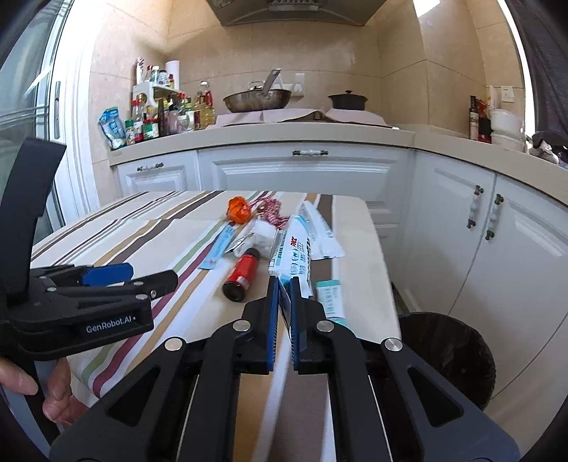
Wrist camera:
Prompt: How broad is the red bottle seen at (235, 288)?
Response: 21 mm

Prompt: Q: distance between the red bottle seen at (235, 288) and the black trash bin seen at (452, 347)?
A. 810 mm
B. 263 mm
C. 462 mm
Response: C

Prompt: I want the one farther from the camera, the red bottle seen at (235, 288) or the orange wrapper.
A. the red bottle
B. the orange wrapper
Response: B

